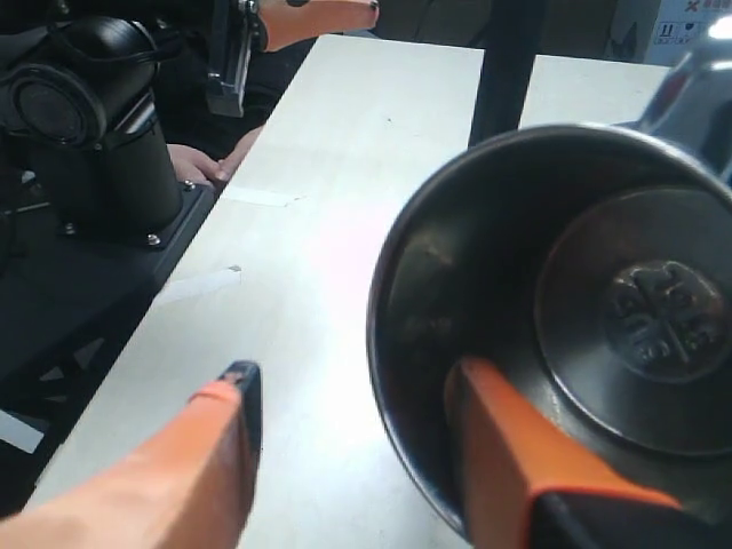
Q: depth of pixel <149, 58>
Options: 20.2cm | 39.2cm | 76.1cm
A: 39.2cm
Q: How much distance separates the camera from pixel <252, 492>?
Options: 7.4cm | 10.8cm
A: 10.8cm
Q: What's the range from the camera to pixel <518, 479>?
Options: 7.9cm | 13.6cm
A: 7.9cm
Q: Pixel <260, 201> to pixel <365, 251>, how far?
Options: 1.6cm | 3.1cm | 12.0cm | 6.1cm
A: 12.0cm
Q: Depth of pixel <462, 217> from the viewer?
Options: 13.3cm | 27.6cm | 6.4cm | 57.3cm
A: 13.3cm
